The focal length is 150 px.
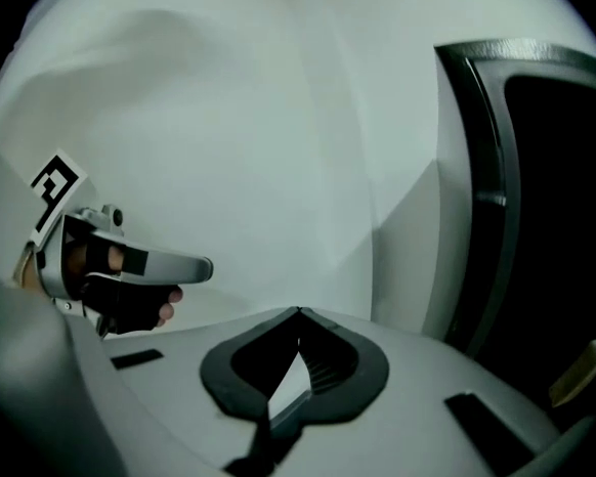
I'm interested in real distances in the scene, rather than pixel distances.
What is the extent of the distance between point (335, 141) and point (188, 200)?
0.409 metres

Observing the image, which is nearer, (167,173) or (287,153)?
(167,173)

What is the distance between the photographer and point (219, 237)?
0.288 meters

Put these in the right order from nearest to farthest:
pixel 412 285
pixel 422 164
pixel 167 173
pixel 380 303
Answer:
1. pixel 167 173
2. pixel 422 164
3. pixel 412 285
4. pixel 380 303

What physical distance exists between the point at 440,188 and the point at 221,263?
1.779 feet

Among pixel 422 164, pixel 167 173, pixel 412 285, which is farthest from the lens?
pixel 412 285

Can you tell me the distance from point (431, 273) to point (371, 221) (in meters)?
0.240

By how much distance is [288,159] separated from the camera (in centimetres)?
38.8

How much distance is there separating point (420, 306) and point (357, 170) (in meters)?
0.462

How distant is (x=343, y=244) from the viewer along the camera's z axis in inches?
18.38

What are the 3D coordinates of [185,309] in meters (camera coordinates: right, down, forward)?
(-0.214, 0.136, 0.245)

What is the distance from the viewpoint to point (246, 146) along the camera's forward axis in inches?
12.10

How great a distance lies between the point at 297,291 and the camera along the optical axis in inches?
17.19

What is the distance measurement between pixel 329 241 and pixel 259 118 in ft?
1.335

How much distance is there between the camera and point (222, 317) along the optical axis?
0.979 feet

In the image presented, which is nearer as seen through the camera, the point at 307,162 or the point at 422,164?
the point at 422,164

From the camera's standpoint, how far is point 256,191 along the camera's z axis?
33.7cm

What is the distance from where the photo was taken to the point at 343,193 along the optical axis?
1.408ft

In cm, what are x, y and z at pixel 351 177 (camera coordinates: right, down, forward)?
(15.0, -17.0, 40.0)

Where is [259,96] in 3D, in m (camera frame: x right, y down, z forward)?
(-0.102, -0.365, 0.307)

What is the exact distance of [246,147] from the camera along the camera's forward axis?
1.009 feet

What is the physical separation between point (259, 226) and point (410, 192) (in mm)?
404
